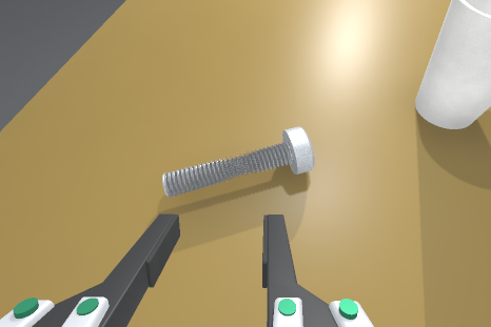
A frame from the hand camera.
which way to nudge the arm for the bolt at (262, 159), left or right right
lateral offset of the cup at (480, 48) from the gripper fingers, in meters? right 0.167m
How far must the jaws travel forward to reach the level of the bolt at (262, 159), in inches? 3.9in
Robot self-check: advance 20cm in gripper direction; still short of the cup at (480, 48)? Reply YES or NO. NO
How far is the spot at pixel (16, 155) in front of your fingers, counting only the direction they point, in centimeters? 14.4cm
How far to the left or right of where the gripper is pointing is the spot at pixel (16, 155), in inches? left 8.7in
